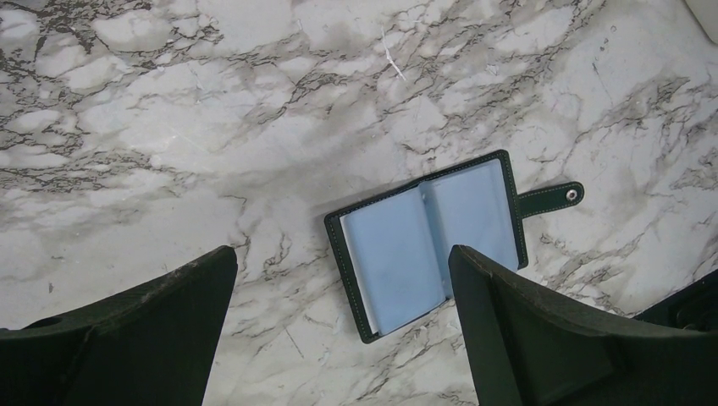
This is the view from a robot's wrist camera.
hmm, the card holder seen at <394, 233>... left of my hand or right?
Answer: Right.
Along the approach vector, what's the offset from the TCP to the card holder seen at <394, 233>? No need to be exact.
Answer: 3 inches.
